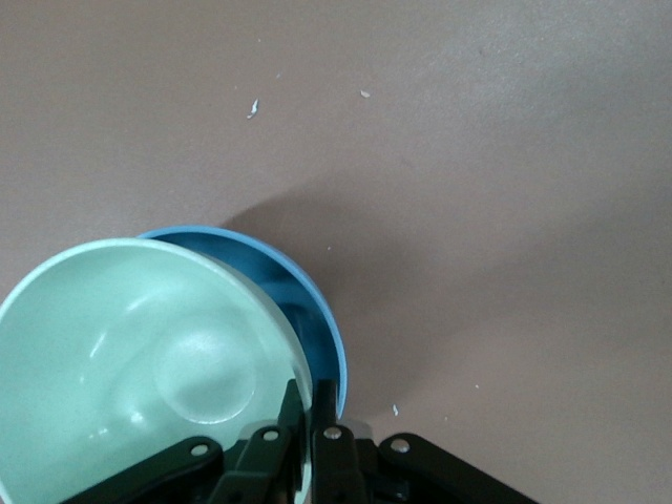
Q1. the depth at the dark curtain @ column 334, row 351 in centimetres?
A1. I can't find the dark curtain in this picture.

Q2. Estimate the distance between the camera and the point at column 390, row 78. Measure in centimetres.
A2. Along the camera's viewing axis, the point at column 390, row 78 is 20.3 cm out.

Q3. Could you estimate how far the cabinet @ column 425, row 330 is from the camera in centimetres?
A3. I can't answer that: there isn't a cabinet in the photo.

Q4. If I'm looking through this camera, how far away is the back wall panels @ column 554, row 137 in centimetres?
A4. I can't find the back wall panels in this picture.

